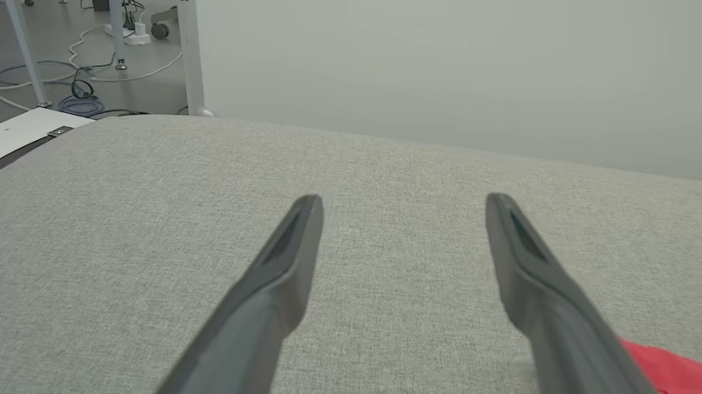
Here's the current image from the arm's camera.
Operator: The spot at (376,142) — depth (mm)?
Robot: 456
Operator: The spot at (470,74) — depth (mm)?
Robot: 636
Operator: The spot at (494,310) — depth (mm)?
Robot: 258
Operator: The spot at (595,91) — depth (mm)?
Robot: 621
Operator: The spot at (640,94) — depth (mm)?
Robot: 614
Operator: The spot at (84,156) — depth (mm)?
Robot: 387
